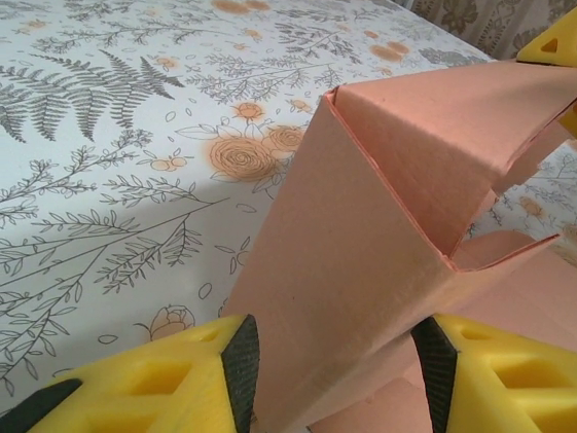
**Please report the distance between the fingertips and the box at pixel [358, 248].**
~2.5 centimeters.

